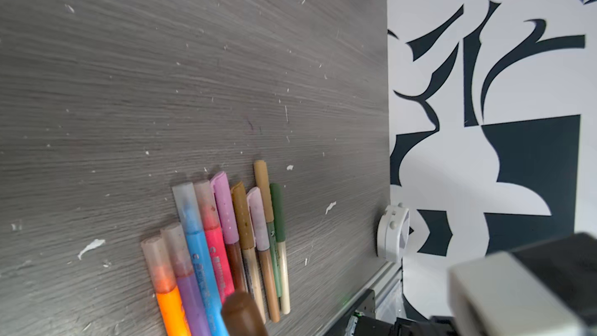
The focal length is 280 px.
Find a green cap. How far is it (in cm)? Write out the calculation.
Position in the image: (276, 194)
Opposite edges: (275, 183), (282, 241)
Apparent size = √((282 - 275)² + (241 - 183)²) = 58 px
Actual size ≈ 5.9 cm
Distance = focal length · actual size / apparent size = 280 · 5.9 / 58 = 28.5 cm
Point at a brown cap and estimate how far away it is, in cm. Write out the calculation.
Position in the image: (238, 190)
Opposite edges: (237, 183), (248, 249)
Apparent size = √((248 - 237)² + (249 - 183)²) = 67 px
Actual size ≈ 5.8 cm
Distance = focal length · actual size / apparent size = 280 · 5.8 / 67 = 24.2 cm
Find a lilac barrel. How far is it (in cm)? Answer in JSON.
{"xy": [187, 283], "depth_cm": 20.6}
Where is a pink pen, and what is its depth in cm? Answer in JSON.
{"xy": [204, 194], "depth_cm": 21.7}
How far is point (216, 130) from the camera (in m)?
0.241
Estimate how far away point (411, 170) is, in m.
0.653
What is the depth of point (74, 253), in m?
0.162
